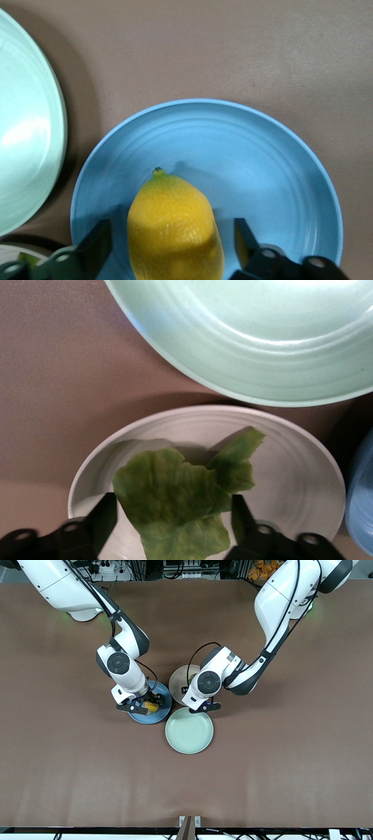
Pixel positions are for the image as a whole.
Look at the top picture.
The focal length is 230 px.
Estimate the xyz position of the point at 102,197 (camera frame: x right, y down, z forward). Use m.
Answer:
(-0.066, 0.045, 0.175)

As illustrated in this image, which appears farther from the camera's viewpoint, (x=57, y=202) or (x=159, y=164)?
(x=57, y=202)

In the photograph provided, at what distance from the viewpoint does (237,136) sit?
0.519 feet

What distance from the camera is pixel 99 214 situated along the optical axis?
0.578ft

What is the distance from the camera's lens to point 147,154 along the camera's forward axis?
0.17 m

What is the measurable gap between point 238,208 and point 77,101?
0.498 feet

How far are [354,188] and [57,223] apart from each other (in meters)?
0.24

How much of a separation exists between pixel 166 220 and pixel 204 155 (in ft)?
0.18

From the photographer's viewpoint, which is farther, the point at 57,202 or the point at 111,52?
the point at 57,202

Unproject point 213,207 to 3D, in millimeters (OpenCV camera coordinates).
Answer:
(19, 51, 173)

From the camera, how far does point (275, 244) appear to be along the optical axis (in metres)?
0.17

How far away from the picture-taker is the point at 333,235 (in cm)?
15.0

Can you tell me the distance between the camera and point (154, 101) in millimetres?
173

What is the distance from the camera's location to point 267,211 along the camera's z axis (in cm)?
16.6

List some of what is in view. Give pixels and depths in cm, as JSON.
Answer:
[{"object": "blue plate", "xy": [274, 169], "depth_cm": 15.9}, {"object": "yellow lemon", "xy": [175, 230], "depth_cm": 13.1}]

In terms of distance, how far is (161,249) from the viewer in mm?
129

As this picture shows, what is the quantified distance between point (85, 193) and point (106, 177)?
1.9cm
